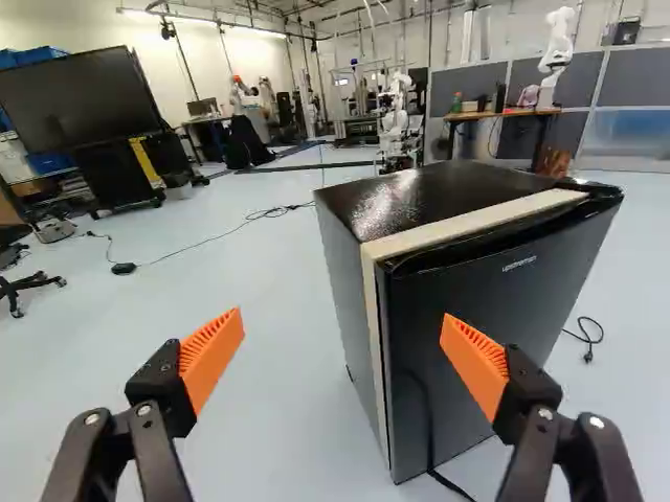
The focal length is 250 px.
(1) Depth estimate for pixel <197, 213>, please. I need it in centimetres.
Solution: Around 322.3 centimetres.
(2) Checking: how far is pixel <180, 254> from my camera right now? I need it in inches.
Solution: 89.0 inches or so.
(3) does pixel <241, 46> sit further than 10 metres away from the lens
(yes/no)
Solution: no
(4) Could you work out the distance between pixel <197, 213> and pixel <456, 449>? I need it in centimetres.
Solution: They're about 356.0 centimetres apart.
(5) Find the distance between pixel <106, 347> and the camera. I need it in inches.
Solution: Depth: 54.2 inches.
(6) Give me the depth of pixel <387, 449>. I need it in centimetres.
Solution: Maybe 68.9 centimetres.
